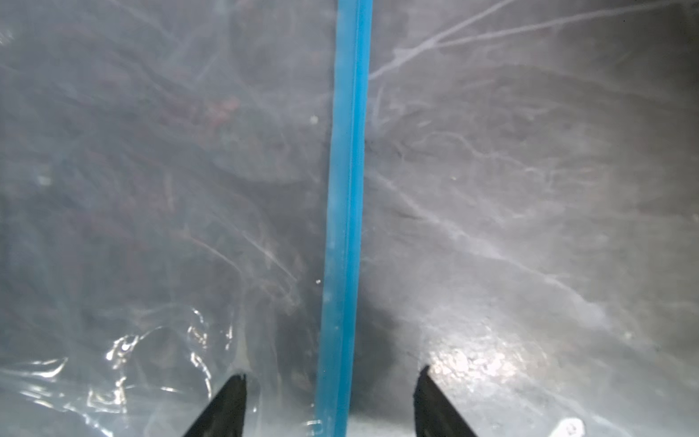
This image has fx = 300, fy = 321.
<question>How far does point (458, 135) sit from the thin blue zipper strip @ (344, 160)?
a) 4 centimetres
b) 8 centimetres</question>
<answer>a) 4 centimetres</answer>
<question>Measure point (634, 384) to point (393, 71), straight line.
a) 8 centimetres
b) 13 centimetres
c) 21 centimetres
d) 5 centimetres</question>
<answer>b) 13 centimetres</answer>
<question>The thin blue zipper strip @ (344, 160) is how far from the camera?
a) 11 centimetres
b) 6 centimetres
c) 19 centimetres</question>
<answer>a) 11 centimetres</answer>
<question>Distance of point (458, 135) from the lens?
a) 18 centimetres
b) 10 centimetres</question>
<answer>b) 10 centimetres</answer>
